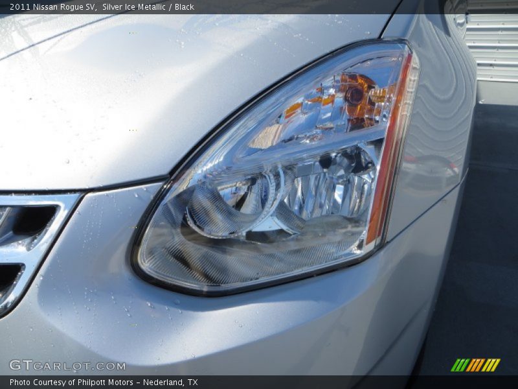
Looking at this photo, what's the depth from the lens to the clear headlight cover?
Roughly 1.25 metres
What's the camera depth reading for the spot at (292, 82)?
Roughly 1.27 metres
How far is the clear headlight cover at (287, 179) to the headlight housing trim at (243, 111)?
Roughly 0.13 metres
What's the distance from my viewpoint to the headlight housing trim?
Roughly 1.24 metres
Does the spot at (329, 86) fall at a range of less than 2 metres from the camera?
Yes
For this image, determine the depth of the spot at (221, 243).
Roughly 1.23 metres
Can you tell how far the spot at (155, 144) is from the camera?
Roughly 1.21 metres
